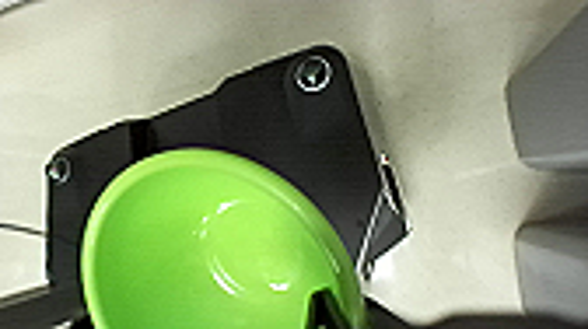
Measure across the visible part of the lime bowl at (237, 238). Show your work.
True span ≈ 11.4 cm
Edge pixels: (85, 238), (337, 238)
Apparent span = 337 - 85 = 252 px
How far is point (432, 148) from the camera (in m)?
0.69
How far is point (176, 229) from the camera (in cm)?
16.0
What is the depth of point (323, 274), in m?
0.16
